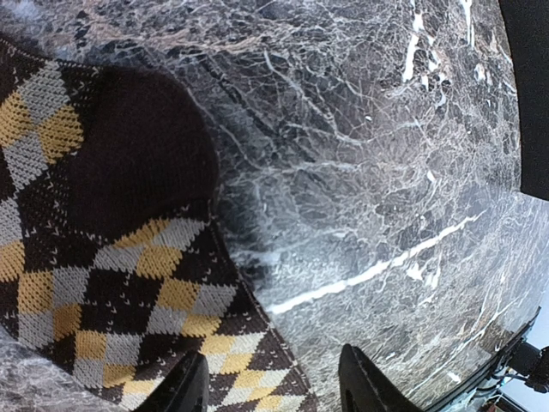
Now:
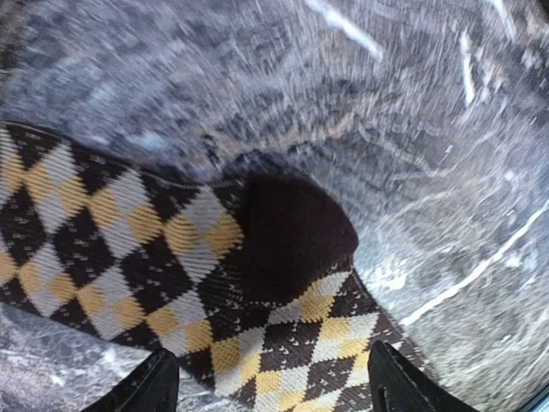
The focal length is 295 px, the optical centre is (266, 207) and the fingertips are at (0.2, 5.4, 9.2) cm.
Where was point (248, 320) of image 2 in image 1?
[68, 254]
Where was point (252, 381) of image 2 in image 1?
[70, 339]
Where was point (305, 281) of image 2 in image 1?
[143, 217]
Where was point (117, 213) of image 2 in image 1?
out of view
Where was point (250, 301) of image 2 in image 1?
[74, 229]
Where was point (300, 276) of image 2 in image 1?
[139, 209]
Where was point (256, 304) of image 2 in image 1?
[81, 235]
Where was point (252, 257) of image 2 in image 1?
[87, 171]
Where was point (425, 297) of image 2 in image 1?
[304, 285]
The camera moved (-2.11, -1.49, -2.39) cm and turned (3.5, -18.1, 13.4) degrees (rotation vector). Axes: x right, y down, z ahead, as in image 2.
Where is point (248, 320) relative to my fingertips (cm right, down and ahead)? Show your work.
Match in image 1: (68, 254)
Lens distortion: too large to triangulate
Estimated depth ≈ 10.9 cm
Right of the camera ≈ -0.7 cm
Down from the camera ≈ 4.4 cm
Offset = (right, down, depth) - fingertips = (-0.7, 4.4, 10.9) - (0.2, 5.4, 9.2) = (-0.9, -1.0, 1.7) cm
Between the fingers? no
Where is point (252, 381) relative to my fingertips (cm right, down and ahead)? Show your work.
Match in image 1: (70, 339)
Lens distortion: too large to triangulate
Estimated depth ≈ 11.4 cm
Right of the camera ≈ -0.6 cm
Down from the camera ≈ 7.6 cm
Offset = (right, down, depth) - fingertips = (-0.6, 7.6, 11.4) - (0.2, 5.4, 9.2) = (-0.8, 2.2, 2.2) cm
Between the fingers? no
